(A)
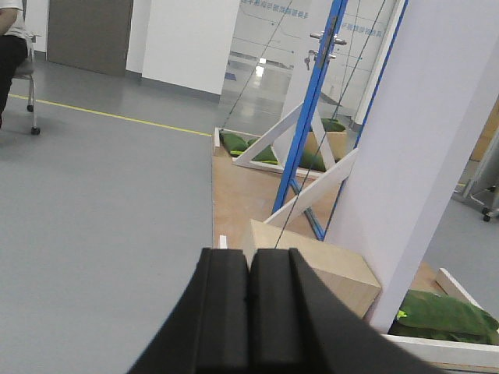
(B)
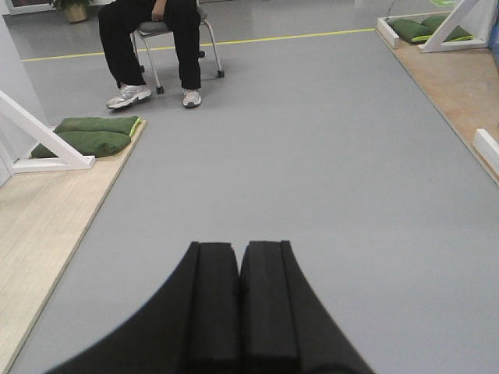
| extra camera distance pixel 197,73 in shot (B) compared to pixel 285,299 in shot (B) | 2.28 meters |
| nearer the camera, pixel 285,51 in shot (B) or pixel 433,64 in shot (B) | pixel 433,64 in shot (B) |
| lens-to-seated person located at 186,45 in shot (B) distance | 2.34 meters |
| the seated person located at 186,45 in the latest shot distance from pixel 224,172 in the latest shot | 1.02 meters |
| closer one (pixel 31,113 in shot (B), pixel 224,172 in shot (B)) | pixel 224,172 in shot (B) |
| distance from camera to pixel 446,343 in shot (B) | 0.97 meters |
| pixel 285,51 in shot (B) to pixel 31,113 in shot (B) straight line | 1.83 meters |
